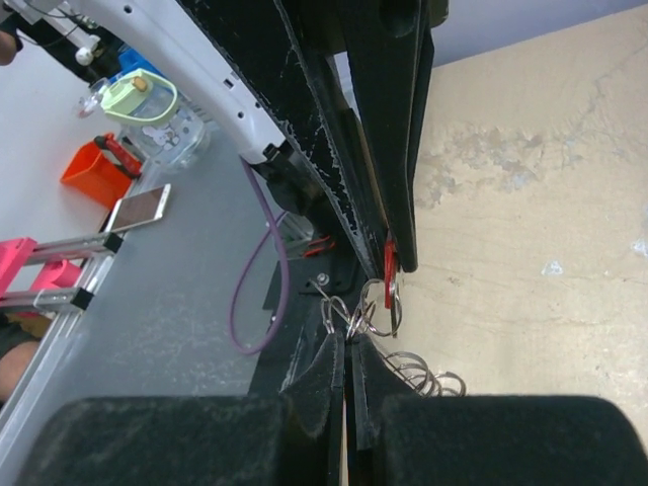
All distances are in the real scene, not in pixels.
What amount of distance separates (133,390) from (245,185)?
322 mm

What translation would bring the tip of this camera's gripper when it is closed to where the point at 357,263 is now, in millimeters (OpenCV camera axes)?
(29, -6, 330)

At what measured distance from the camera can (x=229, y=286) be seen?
1.886ft

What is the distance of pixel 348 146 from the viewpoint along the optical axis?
11.1cm

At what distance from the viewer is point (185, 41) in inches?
14.18

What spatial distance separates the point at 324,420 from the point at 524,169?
0.457 meters

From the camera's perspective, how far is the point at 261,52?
0.094 m

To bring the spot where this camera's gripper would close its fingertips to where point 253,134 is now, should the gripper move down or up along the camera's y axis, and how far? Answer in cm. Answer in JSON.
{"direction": "up", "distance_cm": 12.5}

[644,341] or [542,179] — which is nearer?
[644,341]

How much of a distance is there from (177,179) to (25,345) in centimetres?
41.6

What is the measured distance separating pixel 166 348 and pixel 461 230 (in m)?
0.394

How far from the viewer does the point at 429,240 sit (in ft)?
1.489

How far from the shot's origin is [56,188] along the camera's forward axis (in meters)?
2.558

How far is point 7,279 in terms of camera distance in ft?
2.928

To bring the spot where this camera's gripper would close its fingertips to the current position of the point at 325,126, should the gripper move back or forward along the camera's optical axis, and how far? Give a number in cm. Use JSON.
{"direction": "back", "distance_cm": 4.2}

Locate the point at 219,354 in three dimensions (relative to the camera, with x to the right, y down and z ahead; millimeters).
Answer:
(-120, 129, 515)

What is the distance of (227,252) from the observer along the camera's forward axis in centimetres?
61.8

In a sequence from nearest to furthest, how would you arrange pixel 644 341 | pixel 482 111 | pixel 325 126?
pixel 325 126, pixel 644 341, pixel 482 111

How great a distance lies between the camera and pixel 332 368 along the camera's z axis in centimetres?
10.2

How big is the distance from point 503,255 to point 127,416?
406 millimetres

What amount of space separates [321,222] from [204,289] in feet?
0.673

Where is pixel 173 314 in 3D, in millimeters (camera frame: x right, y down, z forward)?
(-201, 96, 605)

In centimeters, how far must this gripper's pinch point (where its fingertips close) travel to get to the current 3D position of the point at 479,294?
27.8

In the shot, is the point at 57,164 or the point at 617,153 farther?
the point at 57,164

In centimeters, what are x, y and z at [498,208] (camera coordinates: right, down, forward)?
(17.5, -3.5, 43.0)

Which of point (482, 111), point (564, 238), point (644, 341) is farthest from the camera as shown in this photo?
point (482, 111)
